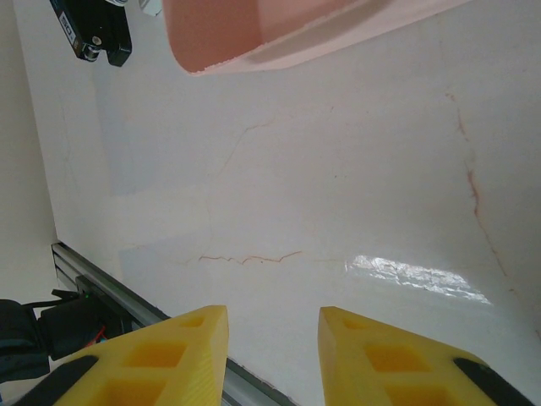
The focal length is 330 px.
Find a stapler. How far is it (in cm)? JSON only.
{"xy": [95, 24], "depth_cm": 23.5}
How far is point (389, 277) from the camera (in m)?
0.12
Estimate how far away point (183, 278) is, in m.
0.25
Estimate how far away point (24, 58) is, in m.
0.56
